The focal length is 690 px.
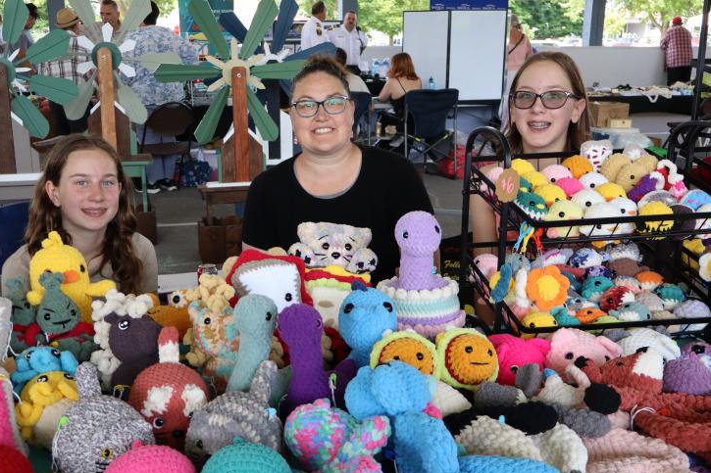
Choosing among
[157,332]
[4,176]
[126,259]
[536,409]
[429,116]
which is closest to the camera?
[536,409]

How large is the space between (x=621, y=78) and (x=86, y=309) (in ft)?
35.3

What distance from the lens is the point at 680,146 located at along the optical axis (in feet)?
4.94

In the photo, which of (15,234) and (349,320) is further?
(15,234)

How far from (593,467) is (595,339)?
298mm

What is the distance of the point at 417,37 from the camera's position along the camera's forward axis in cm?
713

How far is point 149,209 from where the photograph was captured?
4737 mm

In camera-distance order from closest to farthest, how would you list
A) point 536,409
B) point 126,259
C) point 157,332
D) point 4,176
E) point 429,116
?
point 536,409 < point 157,332 < point 126,259 < point 4,176 < point 429,116

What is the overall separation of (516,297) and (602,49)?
33.9ft

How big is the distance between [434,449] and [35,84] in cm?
233

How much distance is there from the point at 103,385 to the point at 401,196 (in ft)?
3.41

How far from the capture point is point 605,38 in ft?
66.1

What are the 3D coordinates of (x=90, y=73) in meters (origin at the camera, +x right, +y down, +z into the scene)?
(-1.17, -0.72, 3.01)

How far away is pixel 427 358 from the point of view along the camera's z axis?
37.1 inches

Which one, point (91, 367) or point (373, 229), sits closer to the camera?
point (91, 367)

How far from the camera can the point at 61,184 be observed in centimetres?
164

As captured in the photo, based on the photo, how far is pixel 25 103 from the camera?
101 inches

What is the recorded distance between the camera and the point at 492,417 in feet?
2.92

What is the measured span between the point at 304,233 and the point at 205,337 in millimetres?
545

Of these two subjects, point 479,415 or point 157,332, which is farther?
point 157,332

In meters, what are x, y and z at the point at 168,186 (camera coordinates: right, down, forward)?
(-1.61, -0.43, 5.89)

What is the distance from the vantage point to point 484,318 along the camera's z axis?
1372 mm

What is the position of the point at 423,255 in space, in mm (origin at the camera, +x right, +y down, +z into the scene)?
(110, 31, 1142)
